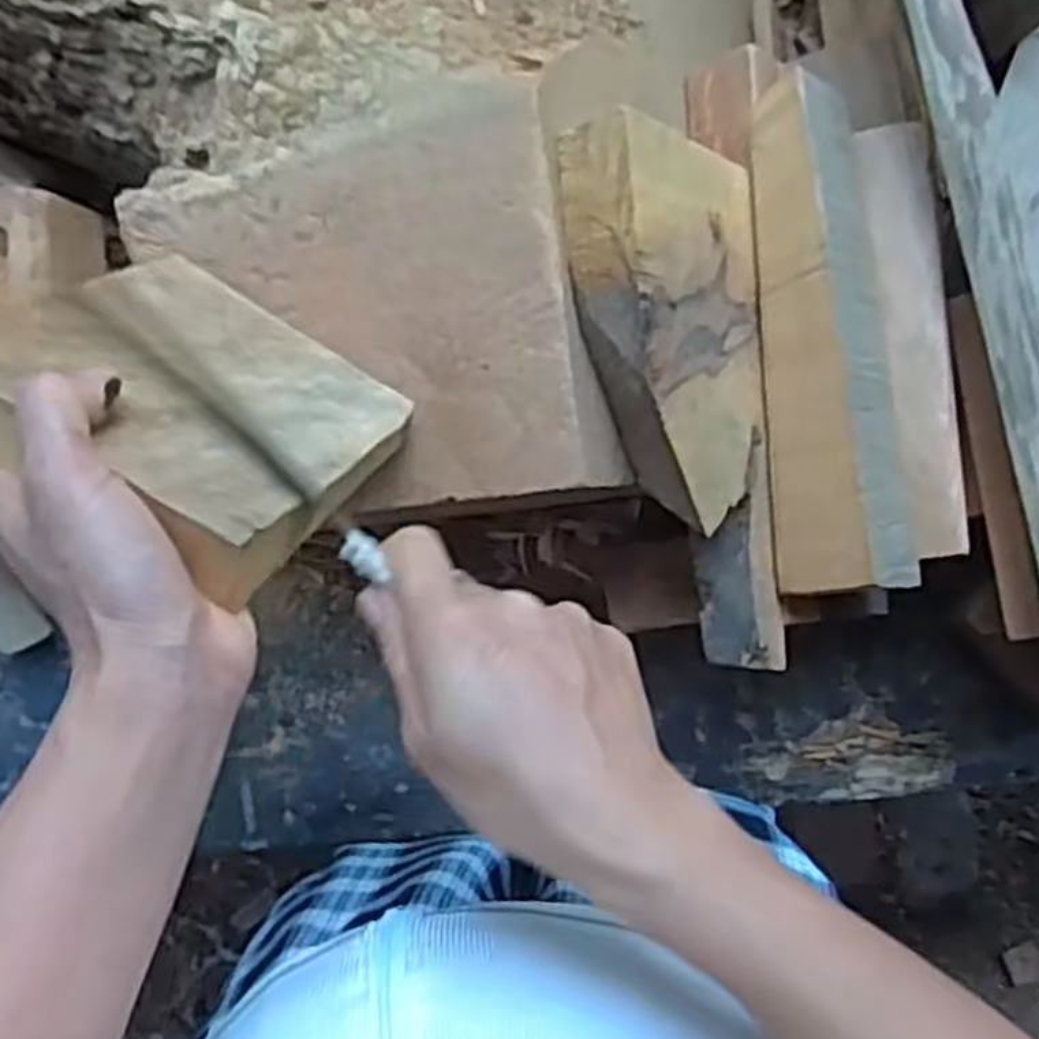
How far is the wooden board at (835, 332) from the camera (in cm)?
53.5
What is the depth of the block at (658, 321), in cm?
49.1
